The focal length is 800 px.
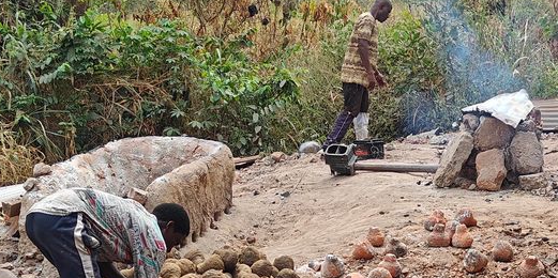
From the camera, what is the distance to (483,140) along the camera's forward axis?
6505mm

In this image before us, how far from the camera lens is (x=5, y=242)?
574 centimetres

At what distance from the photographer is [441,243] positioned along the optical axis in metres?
4.93

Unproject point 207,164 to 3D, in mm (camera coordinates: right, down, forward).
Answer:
(-569, 200, 6346)

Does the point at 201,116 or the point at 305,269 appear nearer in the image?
the point at 305,269

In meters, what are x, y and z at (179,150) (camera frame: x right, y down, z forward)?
(-0.87, 0.10, 6.98)

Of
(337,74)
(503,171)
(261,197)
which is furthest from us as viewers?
(337,74)

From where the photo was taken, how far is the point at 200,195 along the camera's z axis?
20.0ft

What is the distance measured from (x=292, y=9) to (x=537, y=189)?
5578mm

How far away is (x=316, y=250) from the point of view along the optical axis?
216 inches

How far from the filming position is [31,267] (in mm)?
5278

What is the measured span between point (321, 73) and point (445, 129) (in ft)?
6.16

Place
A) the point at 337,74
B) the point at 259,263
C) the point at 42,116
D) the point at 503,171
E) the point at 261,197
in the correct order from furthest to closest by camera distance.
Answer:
the point at 337,74 > the point at 42,116 > the point at 261,197 > the point at 503,171 > the point at 259,263

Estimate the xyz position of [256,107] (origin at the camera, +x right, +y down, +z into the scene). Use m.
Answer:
(-0.28, -0.39, 9.78)

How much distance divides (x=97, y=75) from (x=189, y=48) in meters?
1.13

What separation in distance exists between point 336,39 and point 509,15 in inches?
107

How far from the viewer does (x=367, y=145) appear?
848cm

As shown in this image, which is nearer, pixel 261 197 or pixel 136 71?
pixel 261 197

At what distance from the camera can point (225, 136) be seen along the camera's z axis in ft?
32.1

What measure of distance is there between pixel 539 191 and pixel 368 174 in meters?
1.83

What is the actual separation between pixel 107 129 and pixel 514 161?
4927 millimetres

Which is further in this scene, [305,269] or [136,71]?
[136,71]

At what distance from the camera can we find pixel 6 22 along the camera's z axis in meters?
10.1
